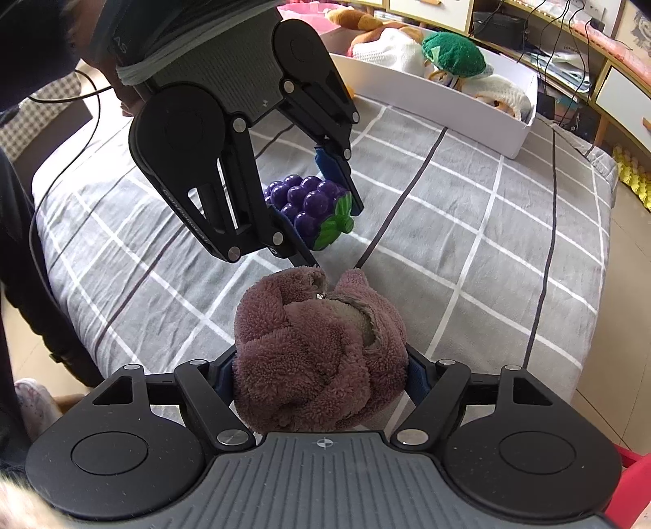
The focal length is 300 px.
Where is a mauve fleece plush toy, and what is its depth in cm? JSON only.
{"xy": [317, 354], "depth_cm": 10.2}
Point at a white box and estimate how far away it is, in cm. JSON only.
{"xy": [440, 101], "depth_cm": 24.8}
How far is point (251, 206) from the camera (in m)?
0.119
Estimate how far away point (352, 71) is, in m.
0.275
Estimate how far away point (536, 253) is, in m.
0.198
